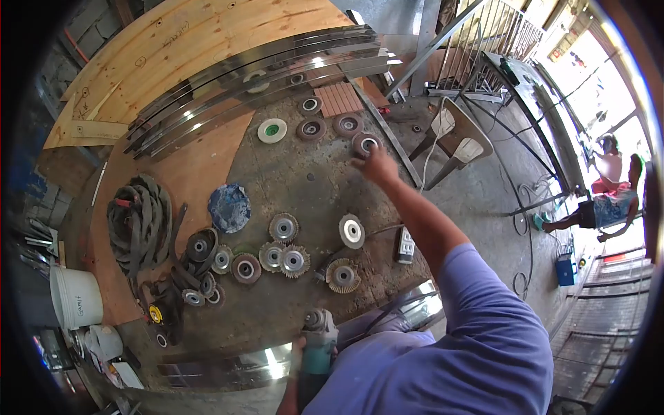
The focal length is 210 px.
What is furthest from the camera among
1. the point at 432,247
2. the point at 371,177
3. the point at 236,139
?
the point at 236,139

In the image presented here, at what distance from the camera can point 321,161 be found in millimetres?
631

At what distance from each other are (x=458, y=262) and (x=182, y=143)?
2.972ft

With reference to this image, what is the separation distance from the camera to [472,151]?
1.146 m

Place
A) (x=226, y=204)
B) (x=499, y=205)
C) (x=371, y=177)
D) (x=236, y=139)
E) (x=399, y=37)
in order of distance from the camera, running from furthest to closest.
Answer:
(x=499, y=205)
(x=399, y=37)
(x=236, y=139)
(x=226, y=204)
(x=371, y=177)

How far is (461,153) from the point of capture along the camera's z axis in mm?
1110

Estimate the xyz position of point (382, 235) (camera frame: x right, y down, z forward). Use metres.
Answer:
(0.129, 0.068, 0.594)

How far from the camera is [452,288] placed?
26.2 cm

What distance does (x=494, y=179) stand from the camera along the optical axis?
1542 mm

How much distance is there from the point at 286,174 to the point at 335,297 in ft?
1.238

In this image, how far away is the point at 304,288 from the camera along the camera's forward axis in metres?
0.544

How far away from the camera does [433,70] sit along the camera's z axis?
1.490 meters

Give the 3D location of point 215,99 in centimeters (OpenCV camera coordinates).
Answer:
(-40.3, -37.0, 55.6)

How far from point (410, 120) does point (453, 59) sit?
2.863 feet

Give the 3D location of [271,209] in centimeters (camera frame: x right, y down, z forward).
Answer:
(-18.6, -0.3, 59.1)

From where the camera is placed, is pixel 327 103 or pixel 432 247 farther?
pixel 327 103

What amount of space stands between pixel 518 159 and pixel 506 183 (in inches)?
17.98

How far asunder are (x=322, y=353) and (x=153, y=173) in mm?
839

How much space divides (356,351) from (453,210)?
137.2 centimetres

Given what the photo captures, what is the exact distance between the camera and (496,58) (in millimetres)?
1014

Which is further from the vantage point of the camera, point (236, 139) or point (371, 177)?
point (236, 139)

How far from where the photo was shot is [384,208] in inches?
23.92

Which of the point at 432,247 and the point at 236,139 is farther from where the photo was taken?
the point at 236,139
